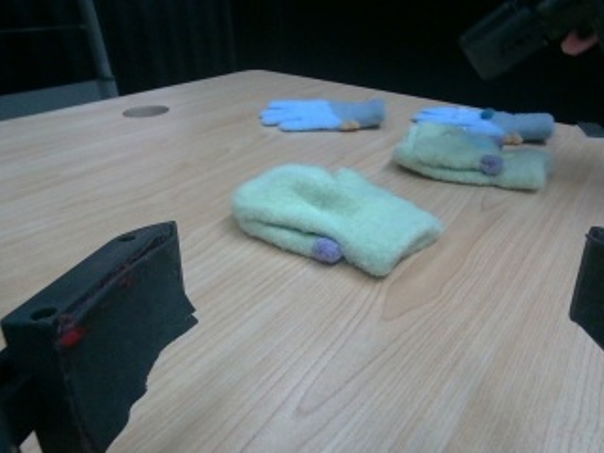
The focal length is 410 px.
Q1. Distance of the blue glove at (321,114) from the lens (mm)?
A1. 427 millimeters

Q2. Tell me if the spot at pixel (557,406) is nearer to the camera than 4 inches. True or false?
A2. False

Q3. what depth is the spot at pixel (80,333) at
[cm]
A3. 6.4 centimeters

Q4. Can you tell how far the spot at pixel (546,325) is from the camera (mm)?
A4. 176 millimeters

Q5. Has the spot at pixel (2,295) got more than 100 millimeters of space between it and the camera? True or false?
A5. True

